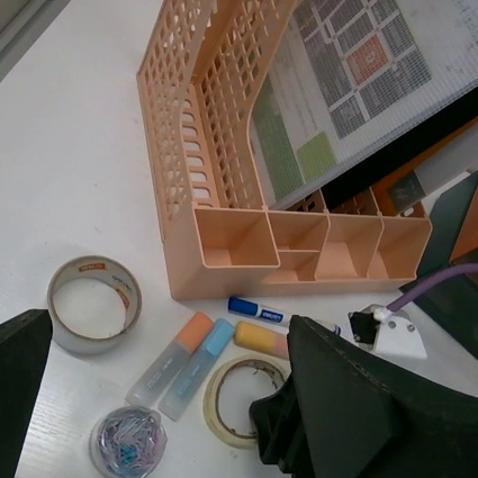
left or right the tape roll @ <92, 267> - Left.
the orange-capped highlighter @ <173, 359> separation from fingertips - 292 mm.
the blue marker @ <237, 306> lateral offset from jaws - Right 63 mm.
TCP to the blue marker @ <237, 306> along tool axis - 199 mm.
